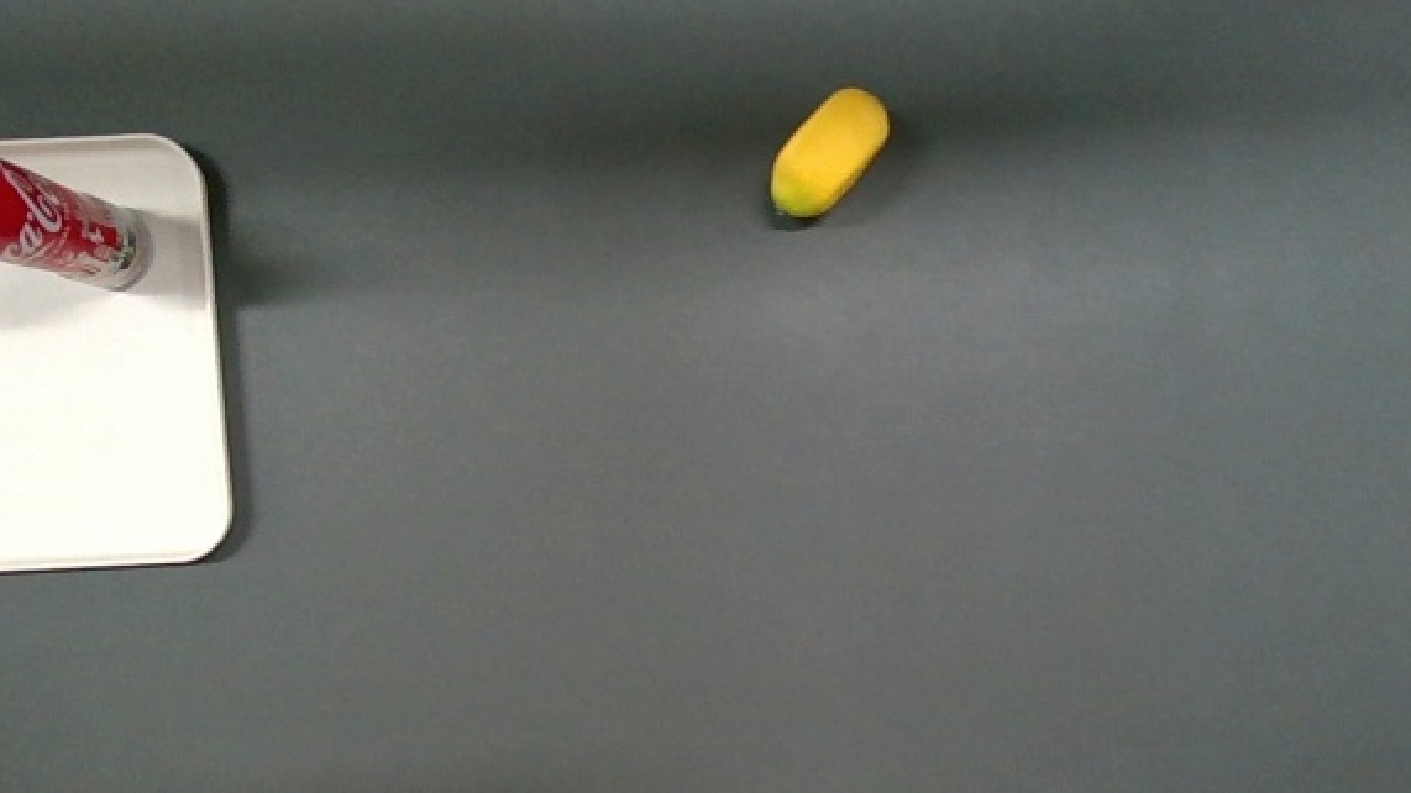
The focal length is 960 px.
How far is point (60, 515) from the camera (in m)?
0.60
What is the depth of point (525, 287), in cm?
60.0
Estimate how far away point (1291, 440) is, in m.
0.61
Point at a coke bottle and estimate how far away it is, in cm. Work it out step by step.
Position in the image: (33, 213)
Opposite edges: (19, 266), (47, 179)
Size in pixels = sqrt((47 - 19)^2 + (266 - 179)^2) = 91 px
True size ≈ 4.9 cm
Distance from the camera = focal length * true size / size in pixels = 960 * 4.9 / 91 = 51.7 cm
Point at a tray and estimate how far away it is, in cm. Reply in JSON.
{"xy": [77, 426], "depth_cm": 60.1}
